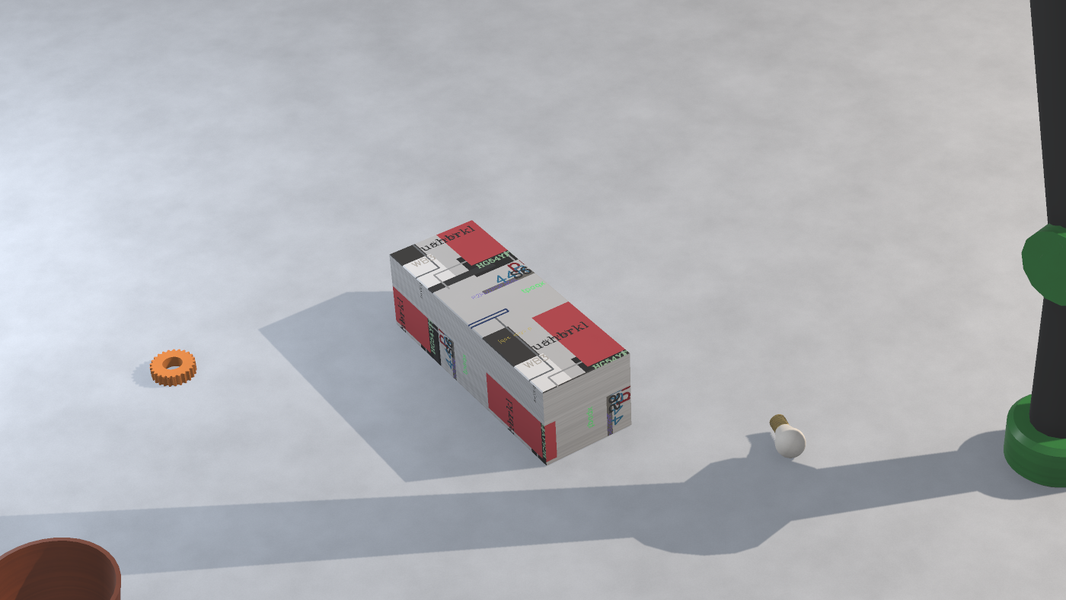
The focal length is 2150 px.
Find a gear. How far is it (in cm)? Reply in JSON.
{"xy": [175, 374], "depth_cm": 158.8}
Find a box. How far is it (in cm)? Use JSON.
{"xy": [512, 341], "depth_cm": 150.8}
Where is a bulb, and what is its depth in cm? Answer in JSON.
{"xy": [787, 437], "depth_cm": 148.5}
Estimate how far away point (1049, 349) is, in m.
1.413
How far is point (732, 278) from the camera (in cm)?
166.7
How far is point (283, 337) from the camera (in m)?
1.632
